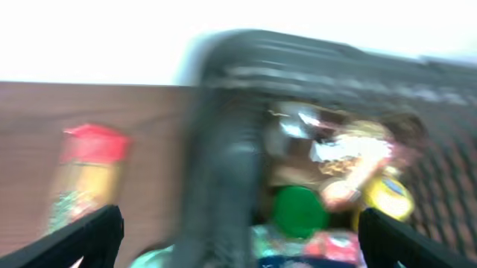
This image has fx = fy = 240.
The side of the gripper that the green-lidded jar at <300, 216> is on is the right.
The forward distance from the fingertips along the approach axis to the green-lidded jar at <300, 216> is eighteen centimetres.
